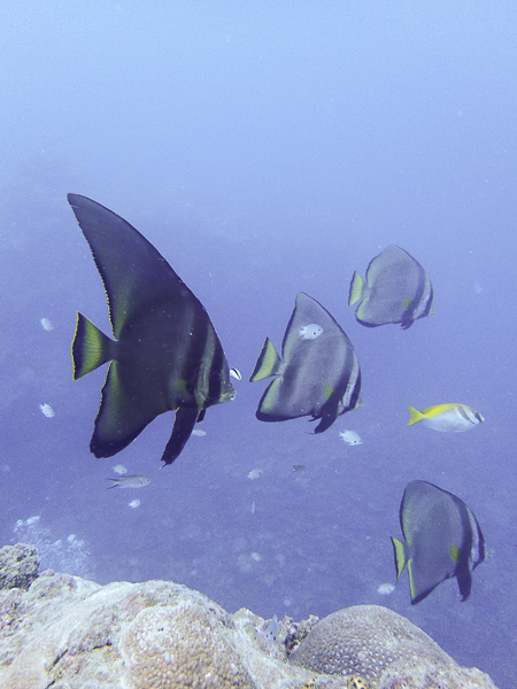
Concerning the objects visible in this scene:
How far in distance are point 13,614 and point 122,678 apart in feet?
4.26

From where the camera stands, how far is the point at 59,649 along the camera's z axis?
1.71 meters

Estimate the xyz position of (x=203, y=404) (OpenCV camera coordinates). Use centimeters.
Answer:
(-18, 20, 121)

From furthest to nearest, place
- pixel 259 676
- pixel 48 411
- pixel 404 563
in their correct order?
pixel 48 411, pixel 404 563, pixel 259 676

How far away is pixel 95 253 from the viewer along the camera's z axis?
3.64ft

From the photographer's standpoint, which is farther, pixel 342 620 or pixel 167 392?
pixel 342 620

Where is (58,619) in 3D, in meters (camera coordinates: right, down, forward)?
(-1.15, 1.58, 2.14)

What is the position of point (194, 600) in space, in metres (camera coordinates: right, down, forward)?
(-0.33, 1.33, 1.94)

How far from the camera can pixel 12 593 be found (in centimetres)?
244

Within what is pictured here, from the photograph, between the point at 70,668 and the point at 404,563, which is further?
the point at 404,563

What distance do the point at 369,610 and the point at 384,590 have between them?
28.2ft

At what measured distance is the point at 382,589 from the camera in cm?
1033

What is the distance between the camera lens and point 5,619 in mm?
2213

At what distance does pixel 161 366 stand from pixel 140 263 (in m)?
0.33

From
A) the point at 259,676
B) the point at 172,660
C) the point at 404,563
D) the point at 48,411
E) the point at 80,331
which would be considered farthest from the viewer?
the point at 48,411

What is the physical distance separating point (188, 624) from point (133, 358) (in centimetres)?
134

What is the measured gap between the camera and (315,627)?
11.0 feet

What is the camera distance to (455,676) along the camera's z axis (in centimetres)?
206

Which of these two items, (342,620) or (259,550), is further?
(259,550)

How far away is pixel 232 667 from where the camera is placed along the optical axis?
5.33 feet

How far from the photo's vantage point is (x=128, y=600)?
6.28ft

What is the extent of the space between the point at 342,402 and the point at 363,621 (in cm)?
241

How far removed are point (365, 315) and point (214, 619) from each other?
7.10 feet
